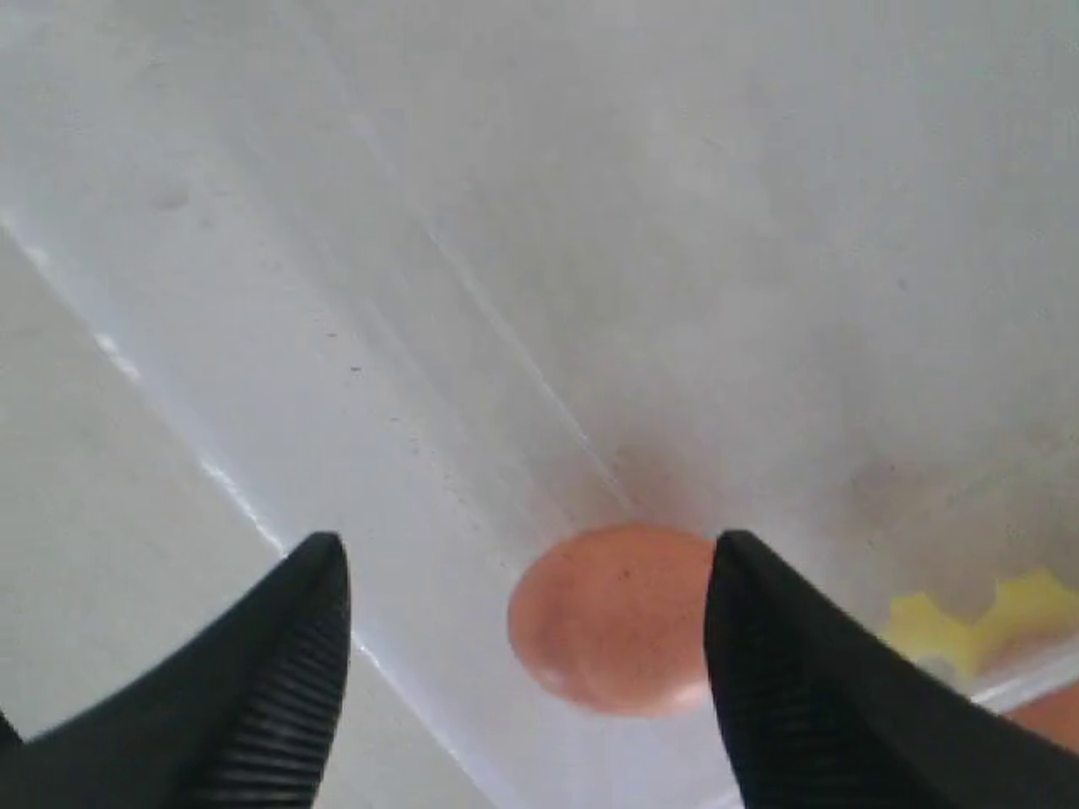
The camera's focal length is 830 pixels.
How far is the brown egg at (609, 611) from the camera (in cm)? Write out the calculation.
Actual size ≈ 3.9 cm
Opposite edges: (606, 711), (613, 527)
Apparent size = √((613 - 606)² + (711 - 527)²) = 184 px
Distance from the camera = focal length · actual size / apparent size = 830 · 3.9 / 184 = 17.6 cm
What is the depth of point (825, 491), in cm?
20.8
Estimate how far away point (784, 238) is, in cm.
19.0
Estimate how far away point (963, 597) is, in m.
0.215
